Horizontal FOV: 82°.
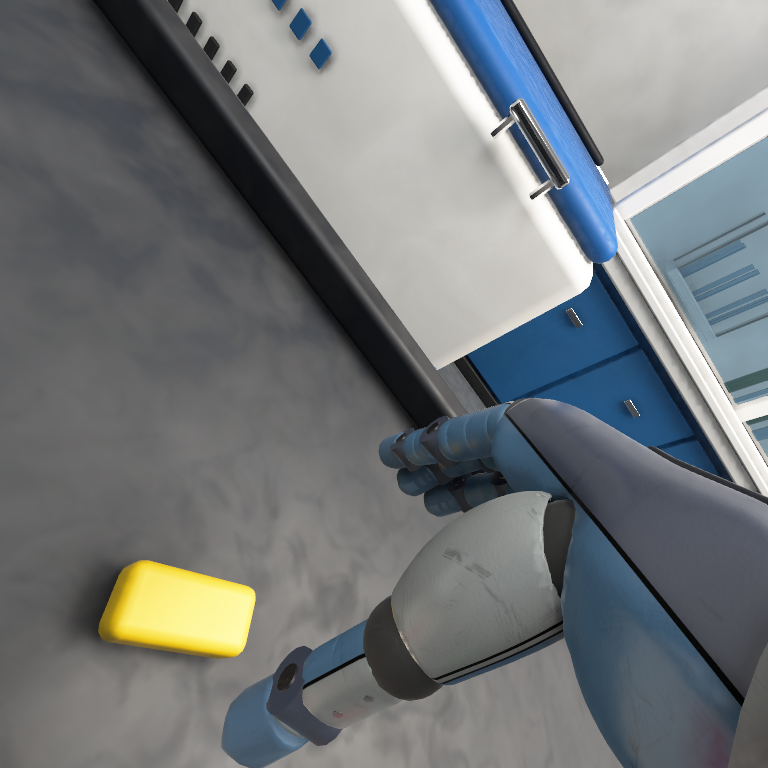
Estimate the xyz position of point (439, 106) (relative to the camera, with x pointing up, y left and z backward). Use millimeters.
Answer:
(762, -152, -1214)

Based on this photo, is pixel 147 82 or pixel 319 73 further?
pixel 319 73

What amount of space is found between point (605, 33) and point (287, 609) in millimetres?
3259

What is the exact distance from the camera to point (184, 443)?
238mm

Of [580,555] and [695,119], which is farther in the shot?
[695,119]

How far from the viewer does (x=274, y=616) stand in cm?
23.5

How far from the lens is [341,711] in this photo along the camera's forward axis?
9.0 centimetres

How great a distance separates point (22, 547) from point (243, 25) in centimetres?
162.1

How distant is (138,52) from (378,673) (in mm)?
421

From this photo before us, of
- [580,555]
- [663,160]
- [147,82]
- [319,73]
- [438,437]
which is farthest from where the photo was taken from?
[663,160]

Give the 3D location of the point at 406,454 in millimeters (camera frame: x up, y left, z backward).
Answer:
(-26, -8, -164)

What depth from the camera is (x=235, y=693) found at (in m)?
0.207

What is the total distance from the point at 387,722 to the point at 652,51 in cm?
326.7

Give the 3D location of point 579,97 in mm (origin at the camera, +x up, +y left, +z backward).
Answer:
(1690, -1153, -2609)

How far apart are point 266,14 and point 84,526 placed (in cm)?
157.1

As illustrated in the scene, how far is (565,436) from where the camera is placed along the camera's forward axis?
3.59 inches

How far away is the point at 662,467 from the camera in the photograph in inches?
2.88

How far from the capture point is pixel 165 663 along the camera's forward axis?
192mm

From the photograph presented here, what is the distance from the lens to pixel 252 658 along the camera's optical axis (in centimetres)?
21.8

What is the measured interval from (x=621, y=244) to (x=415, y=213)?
90.1 centimetres

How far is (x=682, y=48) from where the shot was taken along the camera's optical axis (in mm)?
2346

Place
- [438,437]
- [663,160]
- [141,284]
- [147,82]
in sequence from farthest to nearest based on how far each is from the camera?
1. [663,160]
2. [147,82]
3. [141,284]
4. [438,437]
